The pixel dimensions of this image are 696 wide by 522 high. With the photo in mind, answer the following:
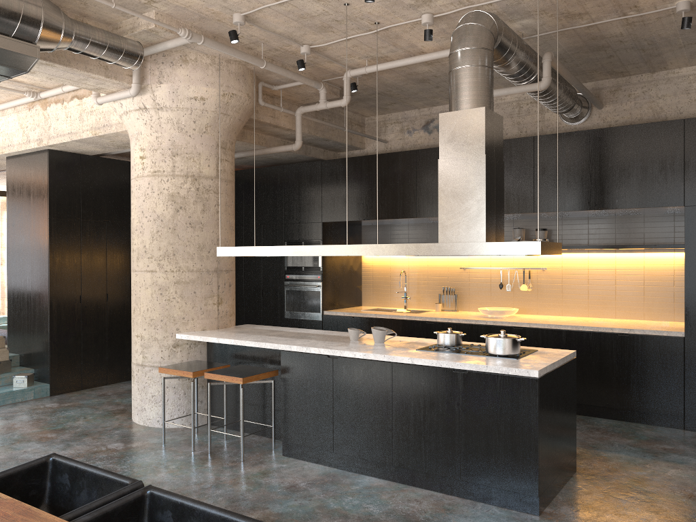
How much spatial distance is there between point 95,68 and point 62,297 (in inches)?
130

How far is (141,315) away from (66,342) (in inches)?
82.1

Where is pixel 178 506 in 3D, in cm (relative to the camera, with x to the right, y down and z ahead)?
(-67, 97, 237)

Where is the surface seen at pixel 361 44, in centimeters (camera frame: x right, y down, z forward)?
(14, -214, 597)

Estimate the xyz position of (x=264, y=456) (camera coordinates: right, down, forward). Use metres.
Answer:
(-0.71, 1.66, 5.11)

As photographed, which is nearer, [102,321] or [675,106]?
[675,106]

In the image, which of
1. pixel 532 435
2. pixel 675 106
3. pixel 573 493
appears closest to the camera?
pixel 532 435

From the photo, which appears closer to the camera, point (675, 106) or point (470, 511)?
point (470, 511)

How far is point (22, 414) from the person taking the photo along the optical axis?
6.49 m

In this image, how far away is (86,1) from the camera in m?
4.94

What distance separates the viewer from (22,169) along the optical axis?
302 inches

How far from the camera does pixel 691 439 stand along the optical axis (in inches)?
219

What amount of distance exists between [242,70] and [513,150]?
3.09 meters

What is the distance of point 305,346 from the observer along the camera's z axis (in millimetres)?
4961

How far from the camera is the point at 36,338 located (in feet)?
24.6

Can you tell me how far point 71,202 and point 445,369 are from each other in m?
5.53

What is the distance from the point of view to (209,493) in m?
4.32

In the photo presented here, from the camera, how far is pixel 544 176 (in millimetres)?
6587

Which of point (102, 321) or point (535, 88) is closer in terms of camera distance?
point (535, 88)

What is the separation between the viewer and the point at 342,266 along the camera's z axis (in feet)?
28.5

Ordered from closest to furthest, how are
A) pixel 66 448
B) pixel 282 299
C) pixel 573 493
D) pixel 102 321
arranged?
pixel 573 493, pixel 66 448, pixel 102 321, pixel 282 299

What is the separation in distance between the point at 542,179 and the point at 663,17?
75.3 inches

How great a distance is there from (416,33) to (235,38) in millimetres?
1709
